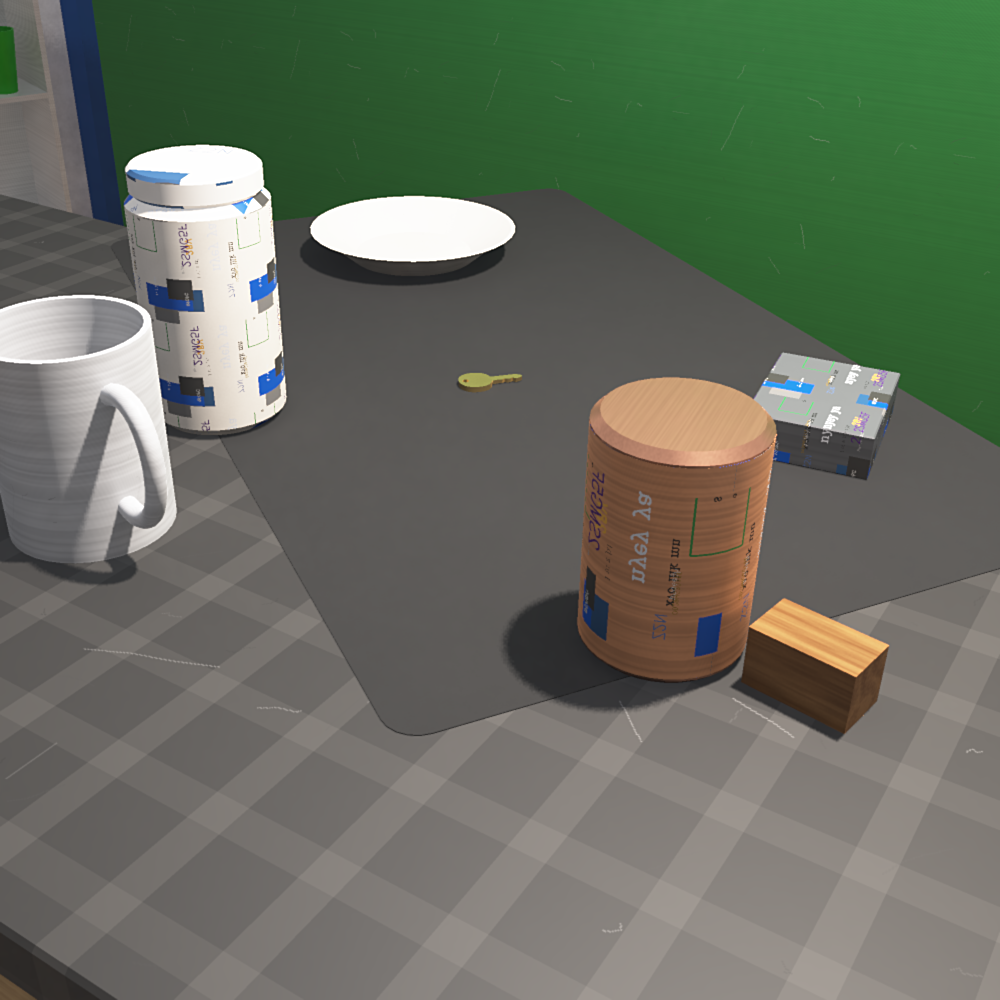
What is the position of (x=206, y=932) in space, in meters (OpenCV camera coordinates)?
(-0.096, 0.142, 0.406)

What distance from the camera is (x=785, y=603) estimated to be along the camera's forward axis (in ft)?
1.713

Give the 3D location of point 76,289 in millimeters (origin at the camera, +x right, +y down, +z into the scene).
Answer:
(-308, -153, 901)

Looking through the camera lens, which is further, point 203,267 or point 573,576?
point 203,267

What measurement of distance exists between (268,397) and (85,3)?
2.942 metres

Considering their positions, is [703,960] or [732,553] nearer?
[703,960]

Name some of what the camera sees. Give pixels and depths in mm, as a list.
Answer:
- jar [208,285]: 656 mm
- can [672,526]: 477 mm

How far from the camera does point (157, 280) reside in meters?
0.658

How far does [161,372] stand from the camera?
0.689 metres

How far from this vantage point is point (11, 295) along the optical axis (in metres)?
0.889

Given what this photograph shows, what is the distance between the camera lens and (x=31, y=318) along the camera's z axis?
1.978 ft

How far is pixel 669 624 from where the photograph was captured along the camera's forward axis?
0.500 m

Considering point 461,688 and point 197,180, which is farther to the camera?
point 197,180

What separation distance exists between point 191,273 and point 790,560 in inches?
13.43

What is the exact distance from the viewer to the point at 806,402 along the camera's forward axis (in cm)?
69.6

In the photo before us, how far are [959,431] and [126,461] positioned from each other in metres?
0.467

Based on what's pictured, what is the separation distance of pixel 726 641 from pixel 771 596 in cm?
7.2

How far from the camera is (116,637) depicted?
54.2 centimetres
